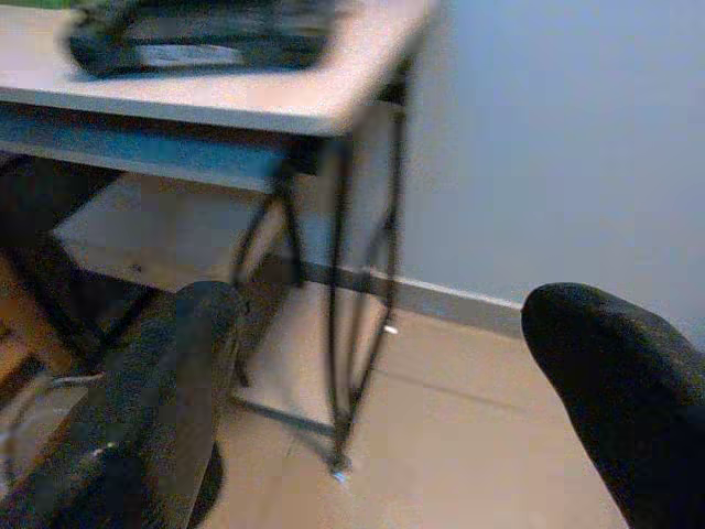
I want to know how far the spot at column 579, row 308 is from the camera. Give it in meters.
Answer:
0.084 m
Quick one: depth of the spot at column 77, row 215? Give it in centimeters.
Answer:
82.0 cm
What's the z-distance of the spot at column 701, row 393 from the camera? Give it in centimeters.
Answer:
6.0 cm
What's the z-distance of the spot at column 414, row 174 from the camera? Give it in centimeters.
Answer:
80.2 cm
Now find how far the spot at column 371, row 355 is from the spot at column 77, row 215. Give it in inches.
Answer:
24.8 in
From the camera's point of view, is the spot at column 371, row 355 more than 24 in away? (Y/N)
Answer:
Y
